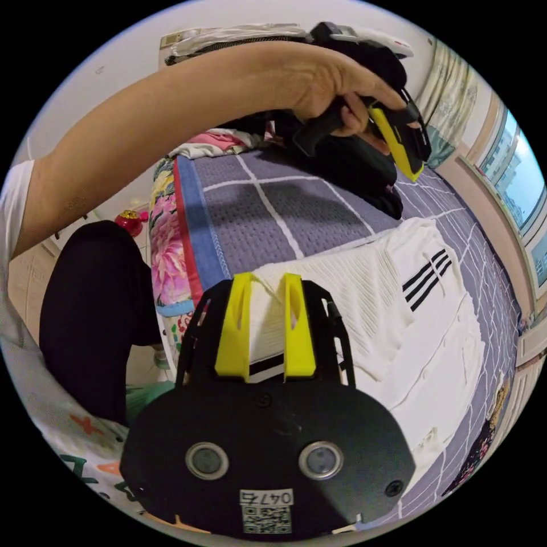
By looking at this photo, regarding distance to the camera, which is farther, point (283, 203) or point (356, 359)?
point (283, 203)

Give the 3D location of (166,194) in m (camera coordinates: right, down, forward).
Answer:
(-0.218, -0.168, 0.256)

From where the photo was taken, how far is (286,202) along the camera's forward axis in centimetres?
26.9

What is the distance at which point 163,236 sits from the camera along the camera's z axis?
21.5 centimetres

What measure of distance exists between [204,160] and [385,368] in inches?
21.21

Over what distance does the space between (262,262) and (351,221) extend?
19.8 cm

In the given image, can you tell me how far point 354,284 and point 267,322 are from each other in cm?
13.2

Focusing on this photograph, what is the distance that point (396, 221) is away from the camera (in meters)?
0.316

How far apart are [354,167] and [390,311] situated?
1.008 feet

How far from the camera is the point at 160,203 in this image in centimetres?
24.9

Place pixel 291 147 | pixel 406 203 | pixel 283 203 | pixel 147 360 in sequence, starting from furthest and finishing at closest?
pixel 147 360 → pixel 406 203 → pixel 291 147 → pixel 283 203

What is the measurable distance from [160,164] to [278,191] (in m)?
0.379

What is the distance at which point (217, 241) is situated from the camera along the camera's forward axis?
20.9cm

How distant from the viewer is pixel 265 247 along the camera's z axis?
0.218 meters

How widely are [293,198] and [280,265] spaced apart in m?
0.161

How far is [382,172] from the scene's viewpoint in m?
0.259

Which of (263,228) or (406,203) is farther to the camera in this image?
(406,203)

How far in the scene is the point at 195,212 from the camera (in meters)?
0.228

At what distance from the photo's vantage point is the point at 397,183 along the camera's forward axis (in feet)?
1.475

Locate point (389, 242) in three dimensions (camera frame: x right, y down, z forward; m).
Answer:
(0.226, -0.068, 0.260)

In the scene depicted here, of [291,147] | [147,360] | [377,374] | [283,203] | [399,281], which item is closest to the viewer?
[377,374]

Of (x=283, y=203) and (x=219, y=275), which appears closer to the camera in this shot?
(x=219, y=275)

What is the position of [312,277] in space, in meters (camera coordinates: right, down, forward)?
(0.049, 0.000, 0.200)
